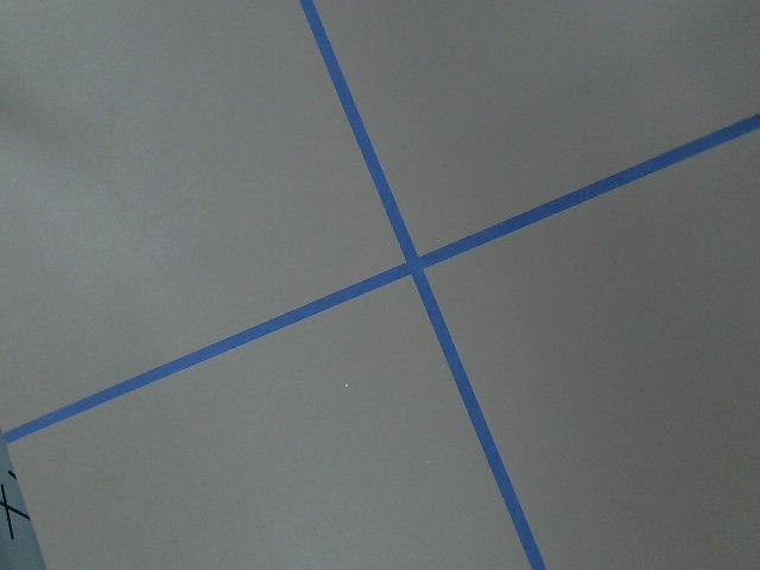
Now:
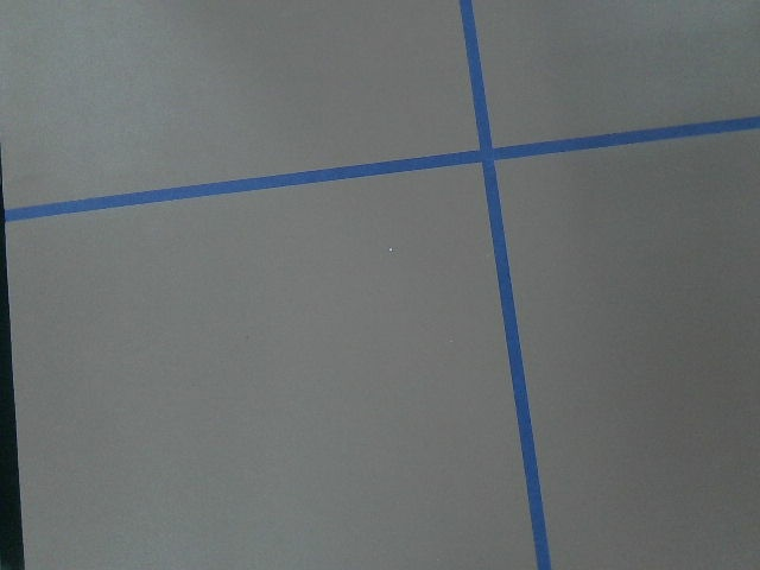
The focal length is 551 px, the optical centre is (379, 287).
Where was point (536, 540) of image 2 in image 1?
out of view
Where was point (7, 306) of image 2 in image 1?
[29, 519]
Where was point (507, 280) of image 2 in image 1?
[468, 387]
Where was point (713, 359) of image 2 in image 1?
[704, 417]
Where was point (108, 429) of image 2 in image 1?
out of view
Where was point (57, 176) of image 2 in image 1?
[36, 391]
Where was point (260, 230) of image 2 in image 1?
[222, 397]
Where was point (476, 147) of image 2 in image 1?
[402, 261]
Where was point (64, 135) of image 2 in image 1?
[32, 352]
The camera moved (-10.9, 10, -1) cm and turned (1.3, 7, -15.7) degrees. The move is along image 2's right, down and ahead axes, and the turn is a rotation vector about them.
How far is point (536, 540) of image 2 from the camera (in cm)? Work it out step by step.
Match in image 1: out of view, so can't triangulate
Estimated depth: about 41.8 cm
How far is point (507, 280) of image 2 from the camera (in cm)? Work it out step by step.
Match in image 1: (468, 387)
Lens distortion: small
Without the rotation = (468, 387) rotated by (-1.3, -7, 15.7) degrees = (369, 410)
Disparity in x = 369 - 507 = -138 px
Pixels from centre = 369 - 379 = -10 px
Depth = (focal length * move right - pixels from centre * move ahead) / disparity = (551 * (-10.9) - (-10) * (-1)) / (-138) = (-6005.9 - 10) / (-138) = -6015.9 / (-138) = 43.6 cm
